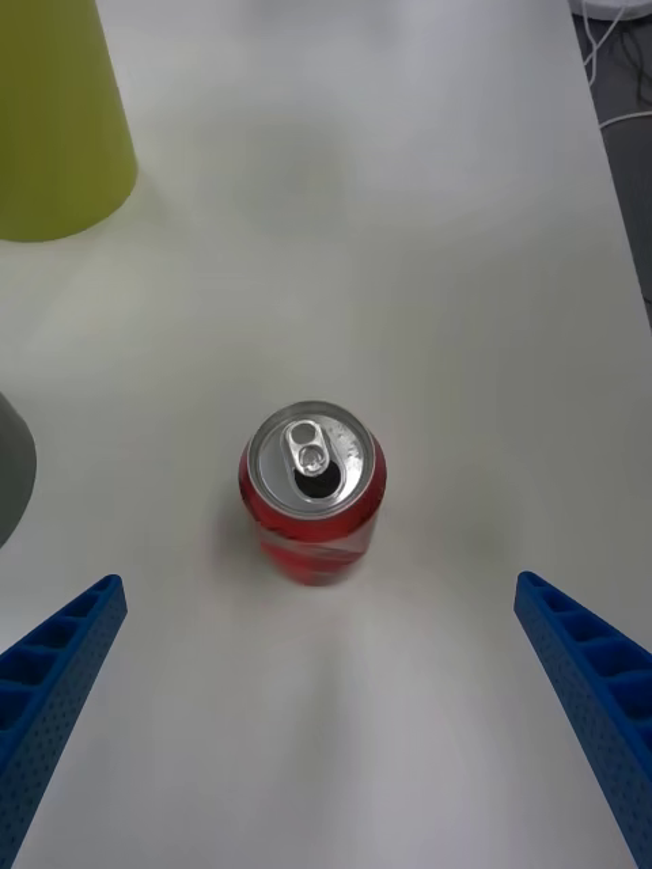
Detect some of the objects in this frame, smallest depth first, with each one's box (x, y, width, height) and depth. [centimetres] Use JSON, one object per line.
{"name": "red soda can", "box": [239, 401, 148, 184], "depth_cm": 22.7}
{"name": "yellow-green cylinder", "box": [0, 0, 137, 242], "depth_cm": 40.7}

